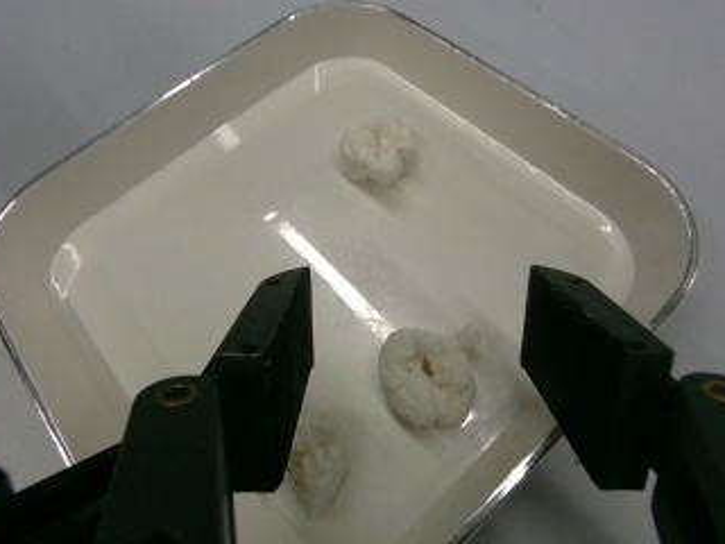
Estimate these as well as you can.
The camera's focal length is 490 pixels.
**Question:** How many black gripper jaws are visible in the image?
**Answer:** Two jaws

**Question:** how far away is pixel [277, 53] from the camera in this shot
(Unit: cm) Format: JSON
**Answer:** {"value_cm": 17.3}

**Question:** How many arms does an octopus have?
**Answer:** Eight arms

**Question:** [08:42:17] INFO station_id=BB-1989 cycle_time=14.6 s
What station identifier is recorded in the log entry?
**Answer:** The recorded station identifier is BB-1989.

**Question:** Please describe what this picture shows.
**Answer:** A black two-jaw gripper is positioned over a shallow, off-white tray with a shiny rim that holds white, puffy pieces resembling popcorn.

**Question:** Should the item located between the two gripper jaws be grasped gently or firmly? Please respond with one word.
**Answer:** Gently

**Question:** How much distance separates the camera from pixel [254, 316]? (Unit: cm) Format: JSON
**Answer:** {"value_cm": 7.9}

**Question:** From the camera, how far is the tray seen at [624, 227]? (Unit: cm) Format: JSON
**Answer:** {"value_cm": 13.1}

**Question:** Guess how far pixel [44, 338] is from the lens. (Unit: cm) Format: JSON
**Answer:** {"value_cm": 13.6}

